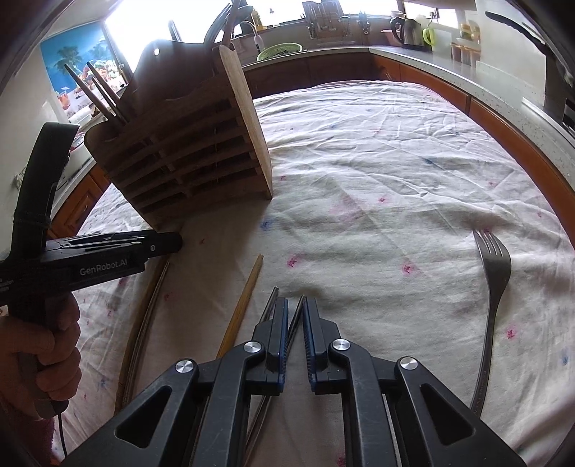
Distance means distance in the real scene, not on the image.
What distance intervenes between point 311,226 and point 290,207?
1.16 inches

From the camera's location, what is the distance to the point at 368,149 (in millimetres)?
211

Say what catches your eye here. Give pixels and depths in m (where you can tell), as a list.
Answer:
- wooden chopstick [244,301]: 0.139 m
- fork [492,287]
- wooden rack [187,143]: 0.146 m

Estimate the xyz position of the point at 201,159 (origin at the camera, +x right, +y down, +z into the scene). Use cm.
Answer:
(-7.3, -7.1, 16.0)

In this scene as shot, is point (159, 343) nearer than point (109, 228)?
Yes

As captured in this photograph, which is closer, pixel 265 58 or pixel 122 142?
pixel 122 142

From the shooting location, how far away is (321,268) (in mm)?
142

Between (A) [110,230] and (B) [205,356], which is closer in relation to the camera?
(B) [205,356]

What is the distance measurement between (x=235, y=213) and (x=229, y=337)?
0.112 m

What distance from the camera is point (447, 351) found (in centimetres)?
8.9

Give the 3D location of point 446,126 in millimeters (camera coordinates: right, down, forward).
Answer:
(213, -166, 217)

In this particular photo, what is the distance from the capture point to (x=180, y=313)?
0.475 feet

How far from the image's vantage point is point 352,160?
0.204m

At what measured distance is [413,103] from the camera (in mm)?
278

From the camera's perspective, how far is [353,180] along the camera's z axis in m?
0.184

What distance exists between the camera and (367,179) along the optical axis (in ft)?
0.595

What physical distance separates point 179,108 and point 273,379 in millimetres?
171

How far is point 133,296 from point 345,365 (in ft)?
0.631
